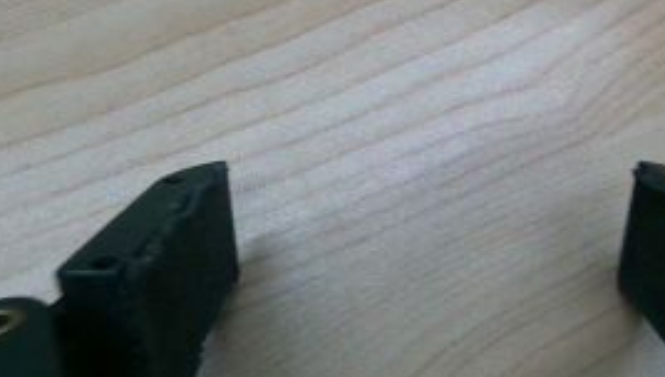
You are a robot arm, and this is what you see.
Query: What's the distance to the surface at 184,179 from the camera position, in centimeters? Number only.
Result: 9.1
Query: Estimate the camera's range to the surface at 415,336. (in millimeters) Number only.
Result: 100
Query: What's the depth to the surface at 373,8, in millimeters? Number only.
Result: 136
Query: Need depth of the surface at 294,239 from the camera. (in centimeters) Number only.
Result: 11.1
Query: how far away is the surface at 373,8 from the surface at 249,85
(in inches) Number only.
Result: 1.5
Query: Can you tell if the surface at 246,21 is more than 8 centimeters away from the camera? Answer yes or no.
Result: yes
